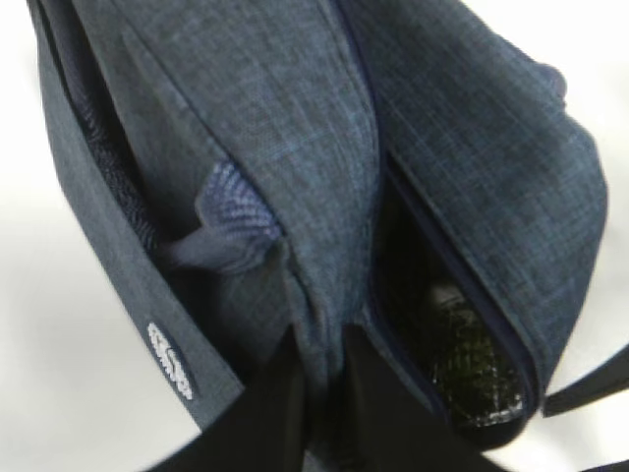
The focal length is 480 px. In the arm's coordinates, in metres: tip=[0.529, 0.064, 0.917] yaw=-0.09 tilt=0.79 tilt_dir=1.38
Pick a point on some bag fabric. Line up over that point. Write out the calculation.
Bag fabric: at (296, 166)
Spot straight below the gripper: (290, 400)
Offset right in the picture ≈ -0.010 m
Offset up in the picture ≈ 0.035 m
Picture right, in the arm's axes = (cos(yaw), sin(yaw)) = (cos(-0.09), sin(-0.09)) = (0.996, -0.090)
Picture up, in the arm's axes = (-sin(yaw), cos(yaw)) = (0.090, 0.996)
Move = offset right · picture right + offset up · picture up = -0.010 · (0.996, -0.090) + 0.035 · (0.090, 0.996) = (-0.007, 0.036) m
New position = tip + move = (0.529, 0.064) + (-0.007, 0.036) = (0.522, 0.100) m
Length of the move = √((-0.007)² + 0.036²) = 0.037 m
Already lined up (within 0.02 m)? 0.037 ≥ 0.02, so no
